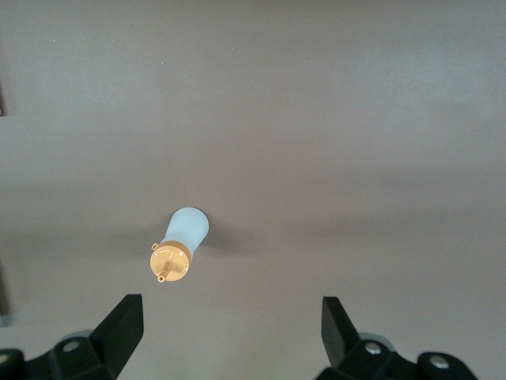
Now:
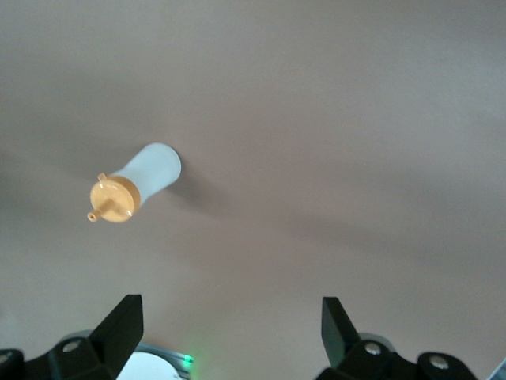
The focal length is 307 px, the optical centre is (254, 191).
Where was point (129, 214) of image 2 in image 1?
[185, 269]
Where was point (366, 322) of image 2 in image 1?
[412, 308]
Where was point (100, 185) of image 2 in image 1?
[155, 254]
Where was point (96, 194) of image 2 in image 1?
[155, 262]
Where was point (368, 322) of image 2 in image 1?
[413, 307]
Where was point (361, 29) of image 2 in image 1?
[319, 69]
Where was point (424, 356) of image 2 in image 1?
on the gripper
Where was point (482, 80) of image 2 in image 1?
[424, 76]
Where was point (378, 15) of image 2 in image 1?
[327, 55]
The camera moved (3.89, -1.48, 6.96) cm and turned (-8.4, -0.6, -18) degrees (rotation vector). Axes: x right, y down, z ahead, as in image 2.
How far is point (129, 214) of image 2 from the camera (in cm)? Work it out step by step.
Same point in image 1: (185, 269)
Lens distortion: small
Corrected for the turn = (185, 269) rotated by (8.4, 0.6, 18) degrees = (176, 199)
Parallax in x = 176 - 129 = 47 px
Pixels from centre = 176 - 254 = -78 px
Depth = (focal length · move right - pixels from centre · move ahead) / parallax = (307 · 3.89 - (-78) · 6.96) / 47 = (1194.23 - (-542.88)) / 47 = 1737.11 / 47 = 37.0 cm
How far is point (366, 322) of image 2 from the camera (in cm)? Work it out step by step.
Same point in image 1: (412, 308)
Lens distortion: small
Corrected for the turn = (412, 308) rotated by (8.4, 0.6, 18) degrees = (372, 301)
Parallax in y = 301 - 322 = -21 px
Pixels from centre = 301 - 191 = 110 px
Depth = (focal length · move down - pixels from centre · move ahead) / parallax = (307 · (-1.48) - 110 · 6.96) / (-21) = (-454.36 - 765.6) / (-21) = -1219.96 / (-21) = 58.1 cm
